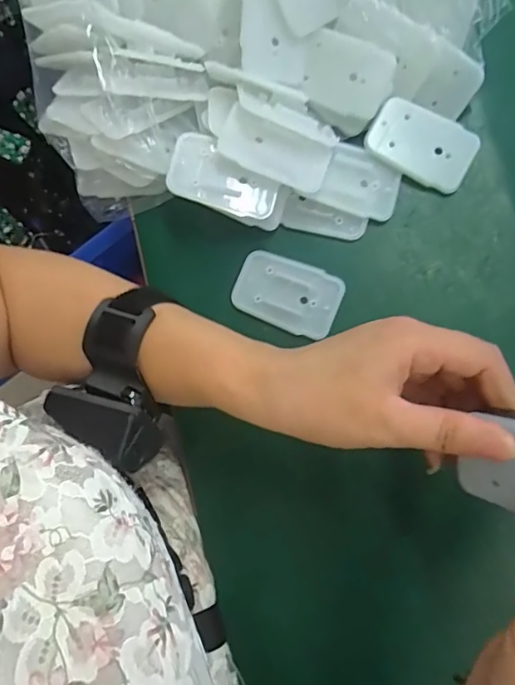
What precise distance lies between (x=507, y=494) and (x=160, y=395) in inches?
6.95

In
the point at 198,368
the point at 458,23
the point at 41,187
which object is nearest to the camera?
the point at 198,368

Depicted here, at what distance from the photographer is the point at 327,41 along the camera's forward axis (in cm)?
32.9

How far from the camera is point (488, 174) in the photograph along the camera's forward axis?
33.7 cm

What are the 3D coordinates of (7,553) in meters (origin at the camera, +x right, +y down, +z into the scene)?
(-0.089, 0.075, 0.183)

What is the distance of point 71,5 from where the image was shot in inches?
12.65

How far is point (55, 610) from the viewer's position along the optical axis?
0.18m

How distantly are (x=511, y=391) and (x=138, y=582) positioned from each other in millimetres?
178

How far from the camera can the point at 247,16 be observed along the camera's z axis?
12.38 inches

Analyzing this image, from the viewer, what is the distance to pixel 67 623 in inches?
7.24

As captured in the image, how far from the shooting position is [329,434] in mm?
233

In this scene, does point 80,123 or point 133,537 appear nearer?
point 133,537

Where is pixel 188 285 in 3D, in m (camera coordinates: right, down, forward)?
(-0.048, -0.040, 0.364)

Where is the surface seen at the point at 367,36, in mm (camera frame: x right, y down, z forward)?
(69, -192, 323)

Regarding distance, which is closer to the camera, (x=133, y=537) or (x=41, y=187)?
(x=133, y=537)

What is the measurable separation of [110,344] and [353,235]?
0.18 m

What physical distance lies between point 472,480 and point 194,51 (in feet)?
1.01

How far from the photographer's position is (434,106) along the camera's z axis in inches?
13.36

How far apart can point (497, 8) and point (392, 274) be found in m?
0.17

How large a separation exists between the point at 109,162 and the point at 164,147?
0.04 meters

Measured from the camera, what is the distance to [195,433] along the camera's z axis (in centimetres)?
35.2

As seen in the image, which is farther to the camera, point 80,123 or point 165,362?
point 80,123

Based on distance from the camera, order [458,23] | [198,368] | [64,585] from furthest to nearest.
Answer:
[458,23] > [198,368] > [64,585]
